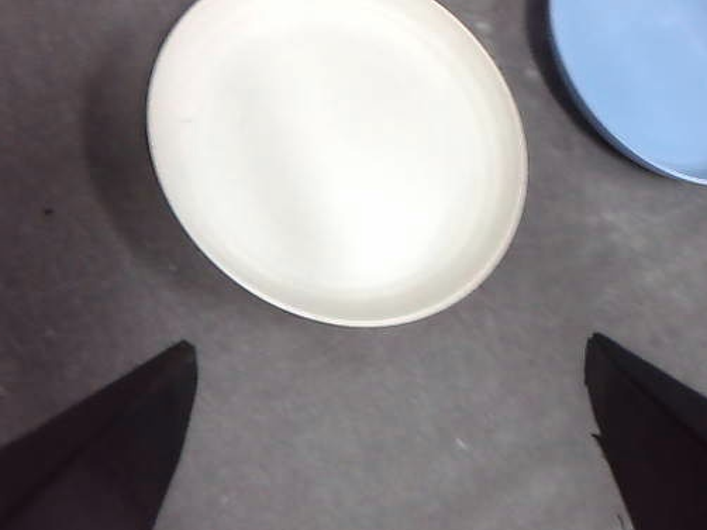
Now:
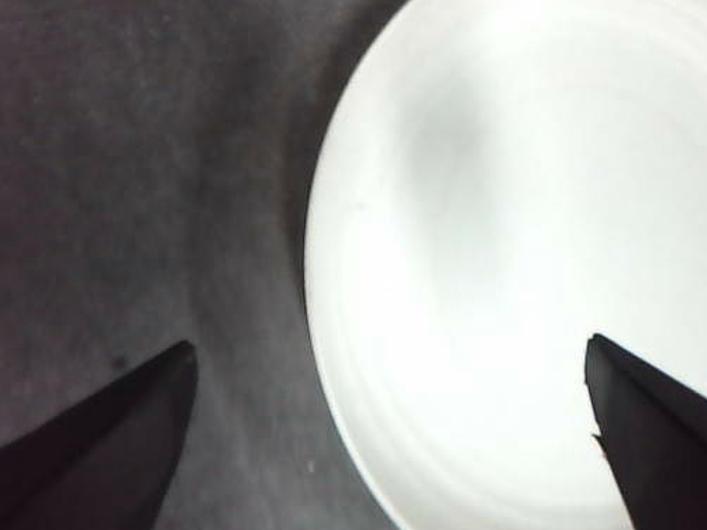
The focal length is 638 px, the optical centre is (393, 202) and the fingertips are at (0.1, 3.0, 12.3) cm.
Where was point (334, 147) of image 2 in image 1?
[161, 81]
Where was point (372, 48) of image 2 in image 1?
[178, 24]
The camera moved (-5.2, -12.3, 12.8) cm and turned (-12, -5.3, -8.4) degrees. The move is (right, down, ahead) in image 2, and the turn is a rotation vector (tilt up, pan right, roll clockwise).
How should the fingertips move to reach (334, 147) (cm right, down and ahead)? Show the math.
In image 1: (161, 81)
Lens distortion: small
Without the rotation = (161, 81) rotated by (12, 5.3, 8.4) degrees = (243, -90)
Disparity in y = -90 - 147 = -237 px
Pixels from centre = -90 - 202 = -292 px
Depth = (focal length * move down - pixels from centre * move ahead) / disparity = (638 * (-12.3) - (-292) * 12.8) / (-237) = (-7847.4 - (-3737.6)) / (-237) = -4109.8 / (-237) = 17.3 cm
Right of the camera = (x - centre x) * depth / focal length = (334 - 393) * 17.3 / 638 = -1.6 cm
Down from the camera = (y - centre y) * depth / focal length = (147 - 202) * 17.3 / 638 = -1.5 cm
From the fingertips = (right, down, depth) - fingertips = (-1.6, -1.5, 17.3) - (0.1, 3.0, 12.3) = (-1.7, -4.5, 5.0) cm
Would closing now pinch that exact spot? no
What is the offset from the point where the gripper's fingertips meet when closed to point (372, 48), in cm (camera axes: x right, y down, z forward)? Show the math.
In image 1: (178, 24)
Lens distortion: small
Without the rotation = (178, 24) rotated by (12, 5.3, 8.4) degrees = (266, -152)
Disparity in y = -152 - 48 = -200 px
Pixels from centre = -152 - 202 = -354 px
Depth = (focal length * move down - pixels from centre * move ahead) / disparity = (638 * (-12.3) - (-354) * 12.8) / (-200) = (-7847.4 - (-4531.2)) / (-200) = -3316.2 / (-200) = 16.6 cm
Right of the camera = (x - centre x) * depth / focal length = (372 - 393) * 16.6 / 638 = -0.5 cm
Down from the camera = (y - centre y) * depth / focal length = (48 - 202) * 16.6 / 638 = -4.0 cm
From the fingertips = (right, down, depth) - fingertips = (-0.5, -4.0, 16.6) - (0.1, 3.0, 12.3) = (-0.6, -7.0, 4.3) cm
Would closing now pinch that exact spot? no
